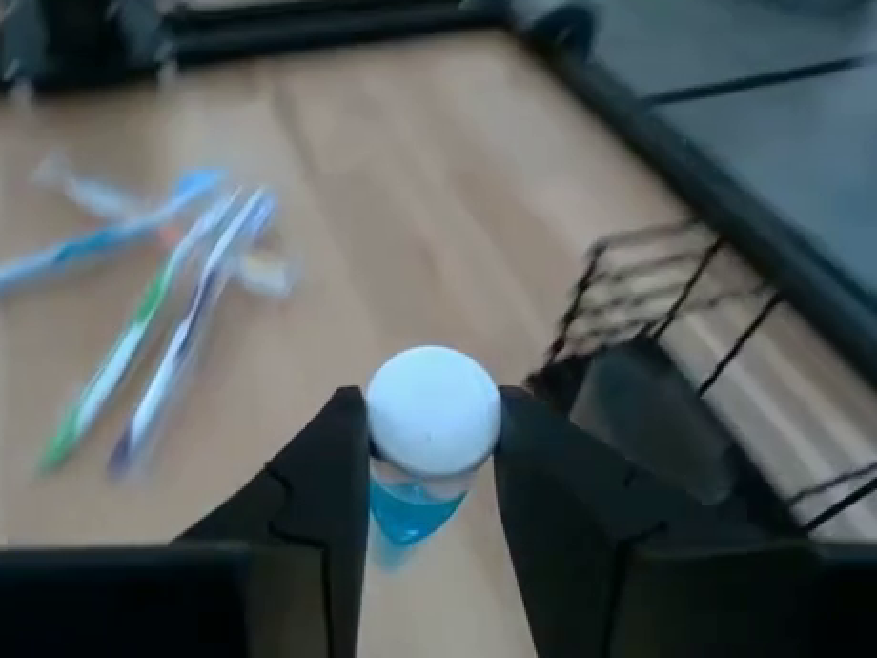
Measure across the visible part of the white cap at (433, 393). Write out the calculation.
True size ≈ 2.2 cm
Edge pixels: (433, 346), (433, 475)
Size in pixels = 475 - 346 = 129 px
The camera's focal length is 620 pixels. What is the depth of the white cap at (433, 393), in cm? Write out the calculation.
Depth = focal length · true size / size in pixels = 620 · 2.2 / 129 = 10.6 cm
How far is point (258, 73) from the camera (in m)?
0.511
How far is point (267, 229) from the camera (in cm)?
38.9
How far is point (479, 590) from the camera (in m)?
0.254
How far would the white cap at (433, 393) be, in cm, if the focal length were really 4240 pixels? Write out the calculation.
Depth = focal length · true size / size in pixels = 4240 · 2.2 / 129 = 72.3 cm
